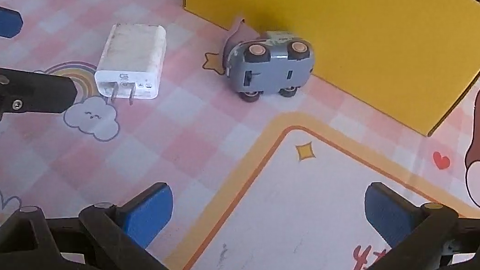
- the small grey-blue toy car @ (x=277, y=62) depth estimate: 0.224 m
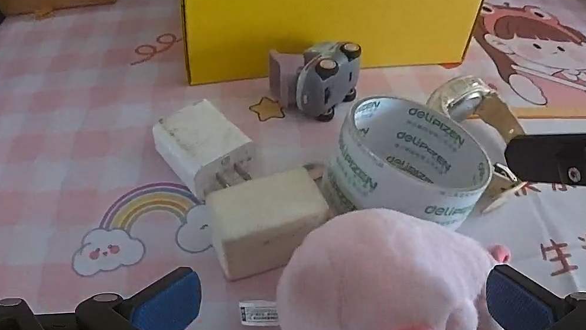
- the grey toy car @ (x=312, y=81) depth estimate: 0.277 m
